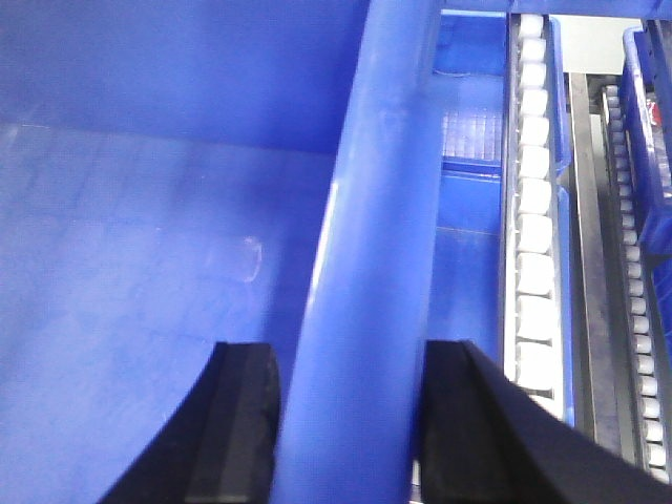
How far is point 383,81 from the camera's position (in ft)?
0.43

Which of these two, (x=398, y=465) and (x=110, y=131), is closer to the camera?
(x=398, y=465)

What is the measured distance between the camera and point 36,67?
11.14 inches

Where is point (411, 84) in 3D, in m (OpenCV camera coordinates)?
(0.019, -0.038, 0.132)

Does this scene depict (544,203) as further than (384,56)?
Yes

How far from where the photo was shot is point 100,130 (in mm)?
330

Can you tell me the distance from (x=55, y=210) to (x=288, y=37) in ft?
0.60

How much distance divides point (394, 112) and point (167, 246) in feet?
0.68

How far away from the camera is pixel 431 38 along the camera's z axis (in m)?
0.15

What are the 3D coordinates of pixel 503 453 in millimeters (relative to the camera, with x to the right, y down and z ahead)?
(25, 32, 77)

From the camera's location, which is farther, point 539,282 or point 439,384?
point 539,282

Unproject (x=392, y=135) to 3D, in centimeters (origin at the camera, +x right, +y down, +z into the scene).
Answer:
(1.3, -2.3, 12.0)

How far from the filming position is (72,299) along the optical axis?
0.939ft

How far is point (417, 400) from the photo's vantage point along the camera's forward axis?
0.09 meters

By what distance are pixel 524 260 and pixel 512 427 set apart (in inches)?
14.19

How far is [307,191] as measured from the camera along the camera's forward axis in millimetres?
307

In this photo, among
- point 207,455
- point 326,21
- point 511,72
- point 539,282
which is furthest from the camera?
point 511,72

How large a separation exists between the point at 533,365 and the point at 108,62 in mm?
328

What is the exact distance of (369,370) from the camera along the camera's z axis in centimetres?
9.1

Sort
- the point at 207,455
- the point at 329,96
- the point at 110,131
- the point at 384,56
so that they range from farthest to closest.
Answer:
the point at 110,131 > the point at 329,96 > the point at 384,56 > the point at 207,455

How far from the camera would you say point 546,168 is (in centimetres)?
47.2

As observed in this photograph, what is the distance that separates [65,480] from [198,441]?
21.2cm

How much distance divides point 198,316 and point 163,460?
206 millimetres
